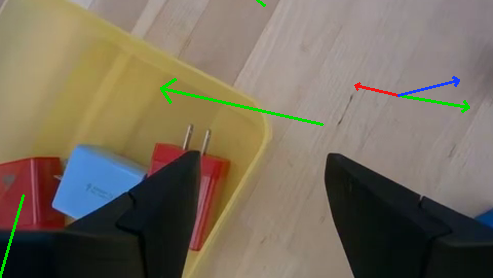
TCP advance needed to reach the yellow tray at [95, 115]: 5.5 inches.
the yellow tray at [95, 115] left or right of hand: Left.
